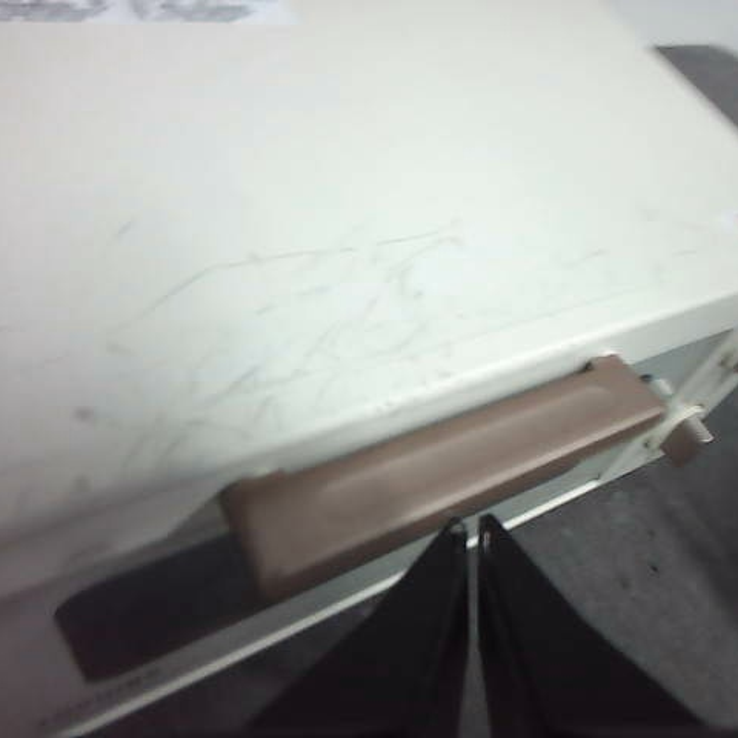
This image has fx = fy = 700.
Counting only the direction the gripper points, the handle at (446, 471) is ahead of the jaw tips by 5.5 cm.
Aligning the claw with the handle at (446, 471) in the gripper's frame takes 0.7 cm to the left and 2.1 cm down.
